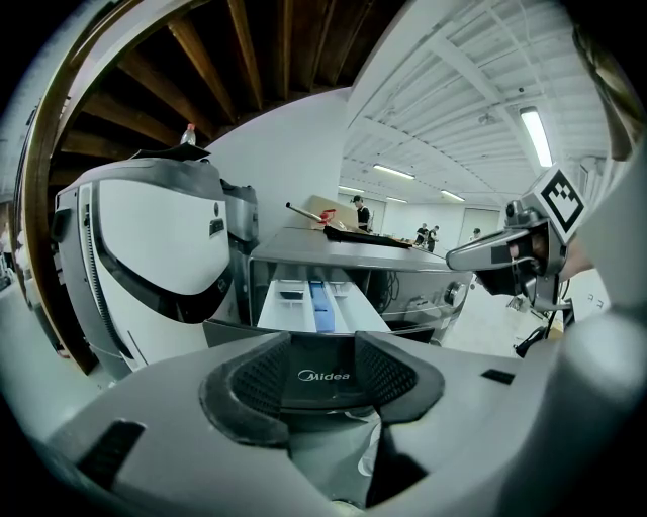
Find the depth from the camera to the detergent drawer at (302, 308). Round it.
Roughly 18 cm.
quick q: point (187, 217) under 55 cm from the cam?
Yes.
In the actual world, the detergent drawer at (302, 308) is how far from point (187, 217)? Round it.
Roughly 41 cm.
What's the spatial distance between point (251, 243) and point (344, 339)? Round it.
Roughly 116 cm.
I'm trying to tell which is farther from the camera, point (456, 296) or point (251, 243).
Point (251, 243).
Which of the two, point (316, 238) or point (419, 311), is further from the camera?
Point (316, 238).
